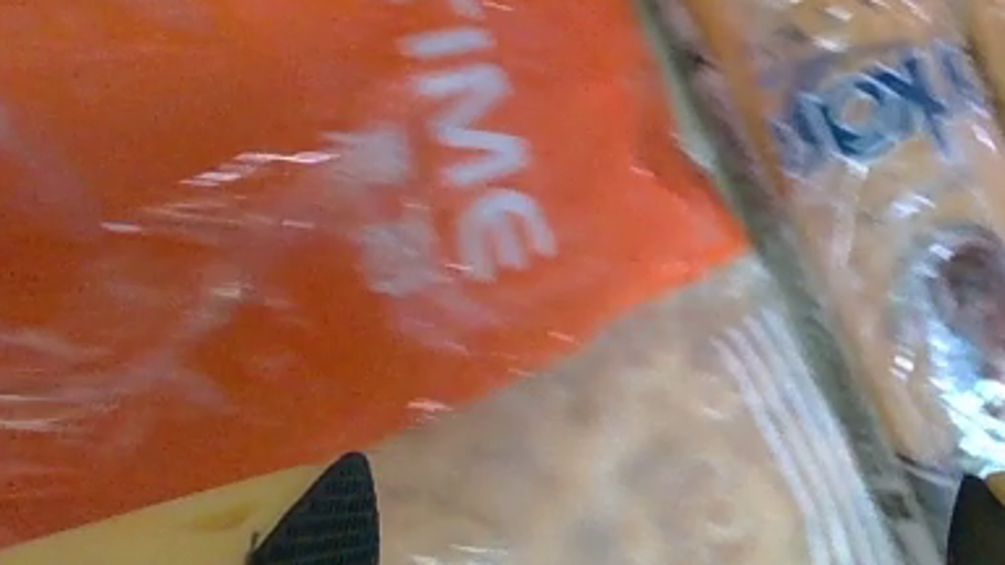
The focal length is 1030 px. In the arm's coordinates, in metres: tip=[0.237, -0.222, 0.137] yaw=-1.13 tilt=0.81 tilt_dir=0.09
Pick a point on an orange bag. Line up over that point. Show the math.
Orange bag: pixel (213, 87)
Spot straight below the gripper: (518, 425)
Offset right in the image ≈ -0.047 m
Offset up in the image ≈ 0.044 m
Image right, in the arm's axes = (cos(yaw), sin(yaw)) = (cos(-1.13), sin(-1.13)) = (0.427, -0.904)
Image up, in the arm's axes = (-sin(yaw), cos(yaw)) = (0.904, 0.427)
Move = offset right × image right + offset up × image up = -0.047 × (0.427, -0.904) + 0.044 × (0.904, 0.427) = (0.020, 0.061) m
New position = tip + move = (0.237, -0.222) + (0.020, 0.061) = (0.257, -0.161) m
Length of the move = √(0.020² + 0.061²) = 0.064 m
Lined up before moving (within 0.02 m)? 0.064 ≥ 0.02, so no
